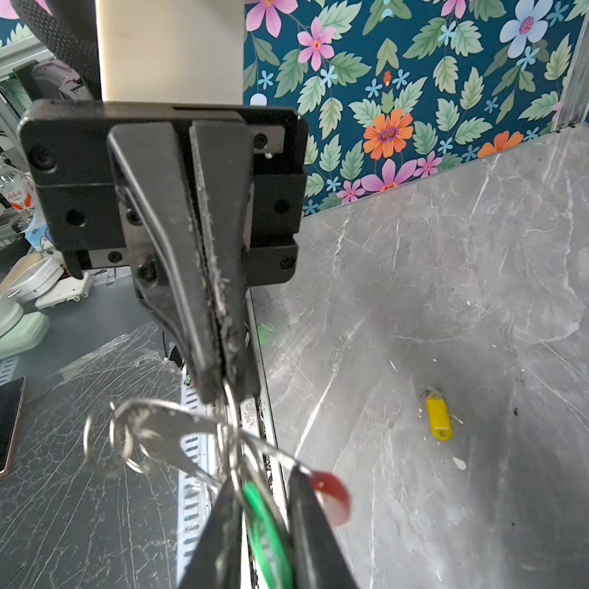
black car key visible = No.
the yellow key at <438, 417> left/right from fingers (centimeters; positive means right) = 20.0
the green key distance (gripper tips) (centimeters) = 1.6
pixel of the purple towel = Can't see any purple towel.
